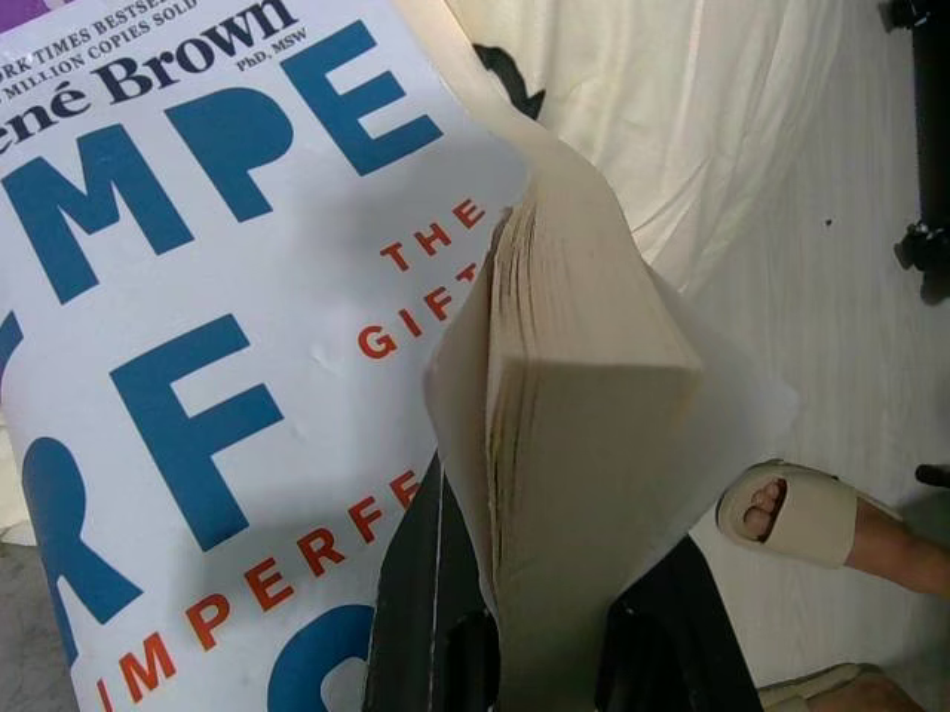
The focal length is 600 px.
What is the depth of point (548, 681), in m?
0.068
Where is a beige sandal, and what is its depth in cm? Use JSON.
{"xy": [812, 530], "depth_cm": 66.8}
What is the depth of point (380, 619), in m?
0.062
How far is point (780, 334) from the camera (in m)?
0.780
